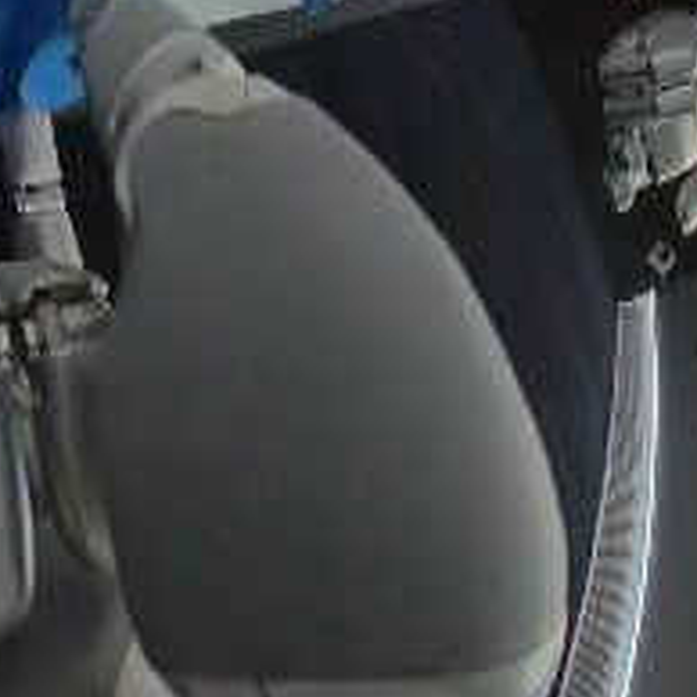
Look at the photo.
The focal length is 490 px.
**Question:** Tell me the distance from the camera to the spot at (511, 213). I need it in cm. Answer in JSON.
**Answer:** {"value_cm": 156}

**Question:** Are the camera and the spot at (213, 1) separated by more than 9.4 centimeters? Answer in JSON.
**Answer:** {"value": true}

**Question:** Estimate the true distance between the spot at (213, 1) and the spot at (389, 77). I need it in cm. Answer in JSON.
**Answer:** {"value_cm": 109}

**Question:** What is the distance between the camera and the spot at (555, 443) (cm)? Answer in JSON.
**Answer:** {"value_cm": 154}

